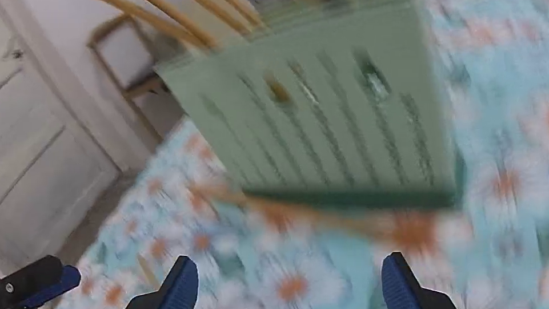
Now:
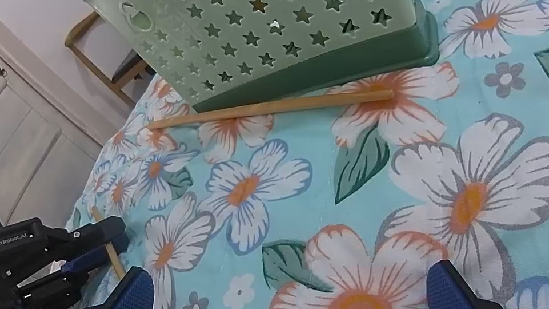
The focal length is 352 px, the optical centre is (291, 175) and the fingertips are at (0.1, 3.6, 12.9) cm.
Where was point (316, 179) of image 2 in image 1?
[355, 294]
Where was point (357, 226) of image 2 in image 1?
out of view
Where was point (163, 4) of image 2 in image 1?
[240, 106]
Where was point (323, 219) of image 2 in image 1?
out of view
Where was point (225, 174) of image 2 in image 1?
[275, 269]
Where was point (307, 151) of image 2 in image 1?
[348, 267]
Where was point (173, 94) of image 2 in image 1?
[215, 161]
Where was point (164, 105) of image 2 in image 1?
[205, 168]
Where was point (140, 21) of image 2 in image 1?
[212, 111]
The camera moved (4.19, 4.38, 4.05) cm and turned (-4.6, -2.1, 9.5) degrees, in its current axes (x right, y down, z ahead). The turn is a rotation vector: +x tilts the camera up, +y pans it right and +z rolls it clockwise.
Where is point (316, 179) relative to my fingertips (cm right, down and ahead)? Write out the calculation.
Match in image 1: (355, 294)
Lens distortion: too large to triangulate
Depth ≈ 15.5 cm
Right of the camera = (x - centre x) · depth / focal length = (316 - 291) · 15.5 / 352 = 1.1 cm
Down from the camera = (y - centre y) · depth / focal length = (179 - 175) · 15.5 / 352 = 0.2 cm
From the fingertips = (right, down, depth) - fingertips = (1.1, 0.2, 15.5) - (0.1, 3.6, 12.9) = (1.0, -3.4, 2.6) cm
Would closing now pinch that exact spot? no
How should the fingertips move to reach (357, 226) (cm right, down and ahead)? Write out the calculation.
Match in image 1: out of view, so can't triangulate
Depth ≈ 12.8 cm
Right of the camera = (x - centre x) · depth / focal length = (357 - 291) · 12.8 / 352 = 2.4 cm
Down from the camera = (y - centre y) · depth / focal length = (226 - 175) · 12.8 / 352 = 1.9 cm
From the fingertips = (right, down, depth) - fingertips = (2.4, 1.9, 12.8) - (0.1, 3.6, 12.9) = (2.3, -1.7, -0.1) cm
Would closing now pinch that exact spot? maybe
